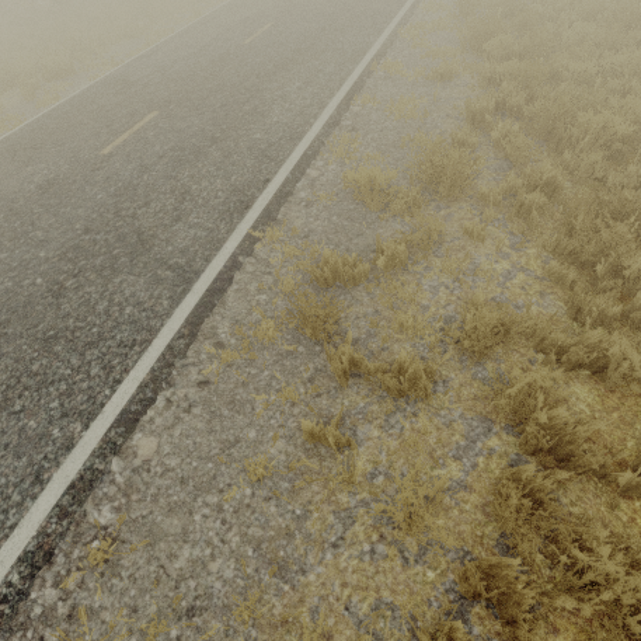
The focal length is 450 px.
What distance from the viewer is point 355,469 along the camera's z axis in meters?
3.46

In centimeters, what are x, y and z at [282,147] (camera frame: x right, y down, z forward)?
(-64, -289, 722)

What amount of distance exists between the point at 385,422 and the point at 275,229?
285cm

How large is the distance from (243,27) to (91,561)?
13.7 m

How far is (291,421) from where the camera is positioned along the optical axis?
13.4 ft

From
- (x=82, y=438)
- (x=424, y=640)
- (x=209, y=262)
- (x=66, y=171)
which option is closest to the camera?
(x=424, y=640)

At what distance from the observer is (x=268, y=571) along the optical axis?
10.5 feet

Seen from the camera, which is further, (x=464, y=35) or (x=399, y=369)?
(x=464, y=35)

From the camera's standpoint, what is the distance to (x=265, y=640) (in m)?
3.08

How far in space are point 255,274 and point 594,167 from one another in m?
4.97

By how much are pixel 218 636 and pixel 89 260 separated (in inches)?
177

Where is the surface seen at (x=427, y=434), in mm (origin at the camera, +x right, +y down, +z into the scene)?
(864, 915, 3838)

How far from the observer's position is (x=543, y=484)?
10.9 feet

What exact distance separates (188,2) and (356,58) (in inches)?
474

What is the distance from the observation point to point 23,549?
137 inches

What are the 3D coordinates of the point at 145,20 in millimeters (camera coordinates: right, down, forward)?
(-6918, -11829, 16379)

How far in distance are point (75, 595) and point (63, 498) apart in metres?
0.72

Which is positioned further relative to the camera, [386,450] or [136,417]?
[136,417]

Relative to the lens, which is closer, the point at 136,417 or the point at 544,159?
the point at 136,417

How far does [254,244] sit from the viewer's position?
5776 millimetres

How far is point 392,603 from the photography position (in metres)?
3.14

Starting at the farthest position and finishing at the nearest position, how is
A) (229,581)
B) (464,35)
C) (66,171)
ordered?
1. (464,35)
2. (66,171)
3. (229,581)

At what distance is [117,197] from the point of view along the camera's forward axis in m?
6.65
